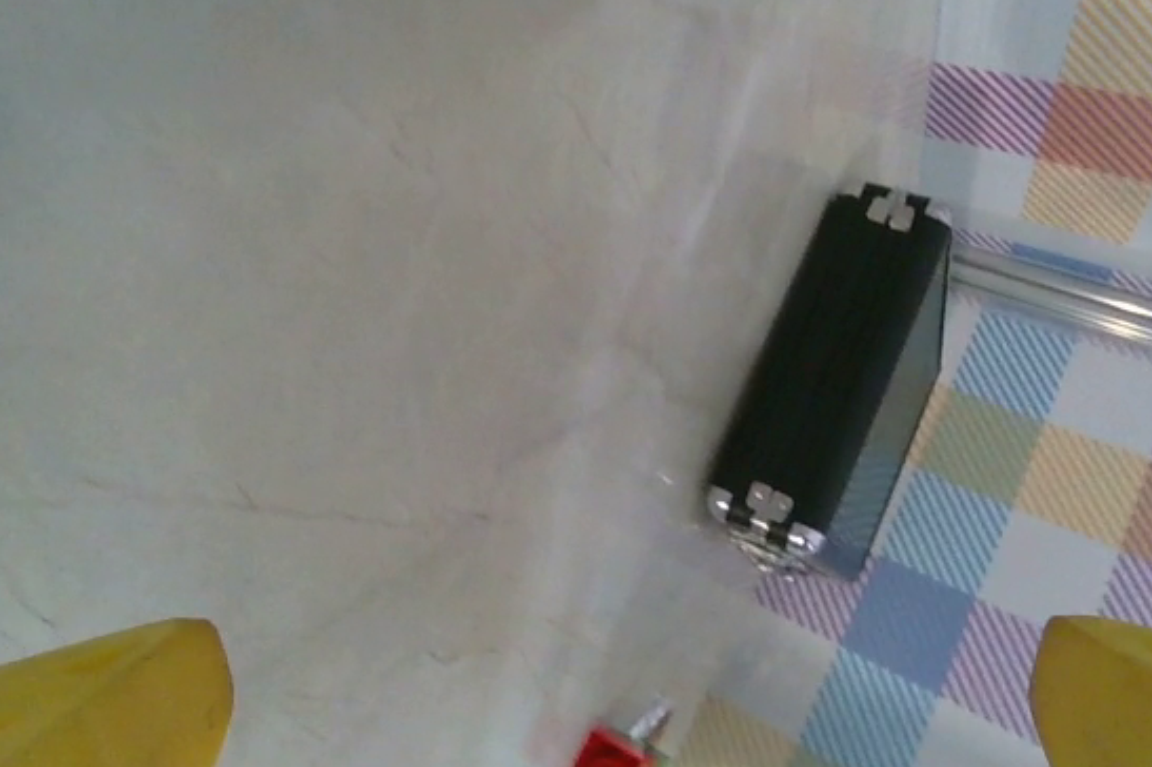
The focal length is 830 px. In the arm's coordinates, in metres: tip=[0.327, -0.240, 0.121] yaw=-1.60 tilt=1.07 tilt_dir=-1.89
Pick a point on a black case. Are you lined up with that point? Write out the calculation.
Black case: at (835, 397)
Where the gripper would land, going straight down: (79, 372)
Offset right in the picture ≈ 0.280 m
Offset up in the picture ≈ -0.210 m
Picture right, in the arm's axes = (cos(yaw), sin(yaw)) = (cos(-1.60), sin(-1.60)) = (-0.029, -1.000)
Picture up, in the arm's axes = (-sin(yaw), cos(yaw)) = (1.000, -0.029)
Move = offset right × picture right + offset up × picture up = 0.280 × (-0.029, -1.000) + (-0.210) × (1.000, -0.029) = (-0.218, -0.274) m
Target = tip + move = (0.327, -0.240) + (-0.218, -0.274) = (0.109, -0.514) m
Length of the move = √((-0.218)² + (-0.274)²) = 0.350 m
Lined up (within 0.02 m)? 0.350 ≥ 0.02, so no
